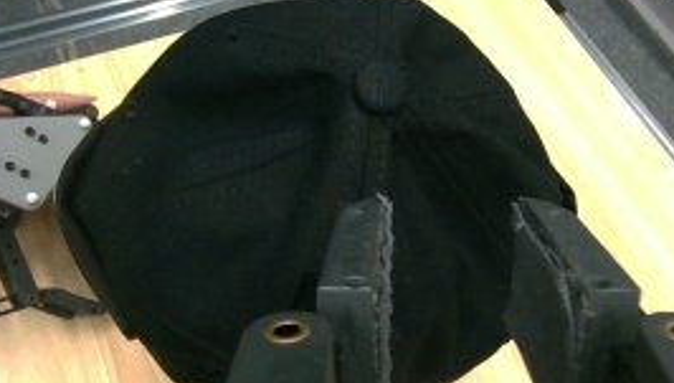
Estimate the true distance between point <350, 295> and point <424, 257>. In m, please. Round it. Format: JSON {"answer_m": 0.11}
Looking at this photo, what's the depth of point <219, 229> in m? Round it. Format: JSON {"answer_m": 0.18}
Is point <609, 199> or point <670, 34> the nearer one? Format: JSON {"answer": "point <609, 199>"}
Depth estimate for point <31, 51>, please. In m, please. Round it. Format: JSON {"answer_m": 1.26}
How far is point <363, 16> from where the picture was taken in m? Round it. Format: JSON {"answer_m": 0.18}
